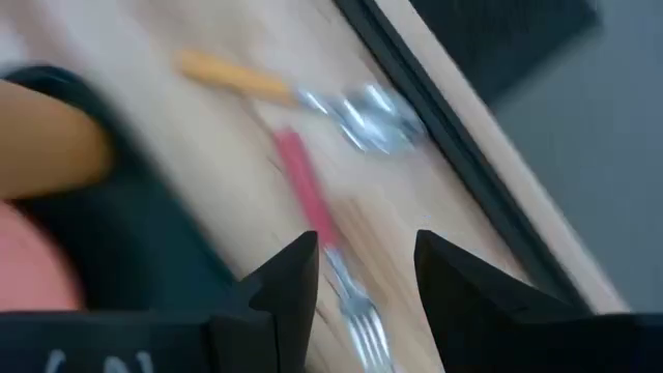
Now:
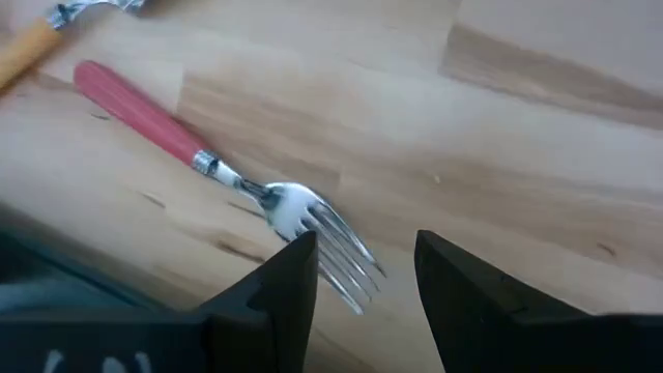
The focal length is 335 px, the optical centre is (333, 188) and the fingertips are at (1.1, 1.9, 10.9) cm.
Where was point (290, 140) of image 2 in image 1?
[377, 267]
